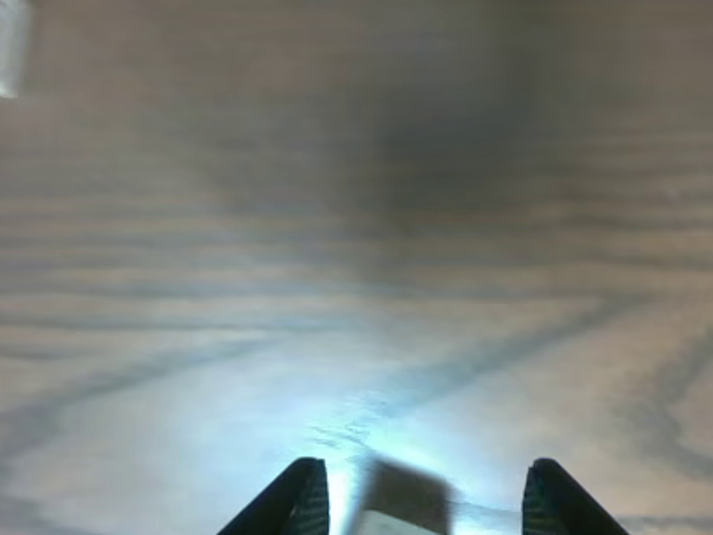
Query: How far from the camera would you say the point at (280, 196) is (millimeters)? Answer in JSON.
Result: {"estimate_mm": 174}
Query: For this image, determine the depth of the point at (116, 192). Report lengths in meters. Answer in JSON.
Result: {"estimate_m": 0.177}
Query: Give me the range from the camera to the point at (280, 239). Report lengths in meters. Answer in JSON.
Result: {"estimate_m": 0.175}
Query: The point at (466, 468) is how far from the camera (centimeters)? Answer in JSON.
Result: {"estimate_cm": 17.7}
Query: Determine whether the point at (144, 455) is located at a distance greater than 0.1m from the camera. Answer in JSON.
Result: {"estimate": true}
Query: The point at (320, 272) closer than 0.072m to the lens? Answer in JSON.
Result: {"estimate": false}
